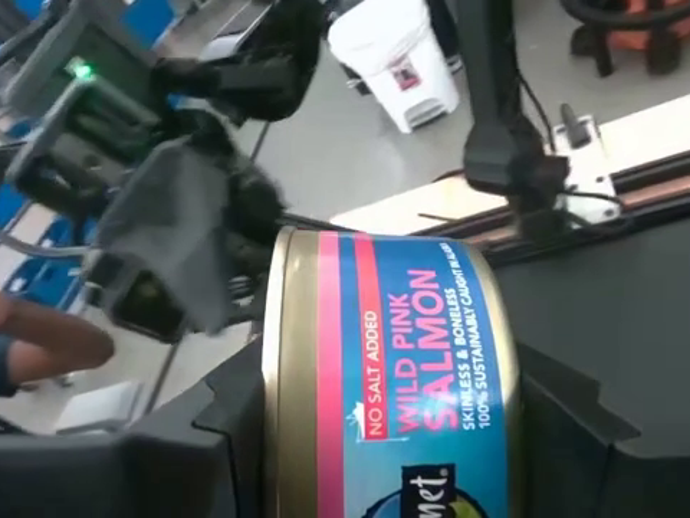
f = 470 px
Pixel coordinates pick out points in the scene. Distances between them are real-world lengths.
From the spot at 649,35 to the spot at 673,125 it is 1461mm.
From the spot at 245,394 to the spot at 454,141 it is 2302mm.
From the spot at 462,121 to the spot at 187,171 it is 2284mm.
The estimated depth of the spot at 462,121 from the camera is 2299mm.
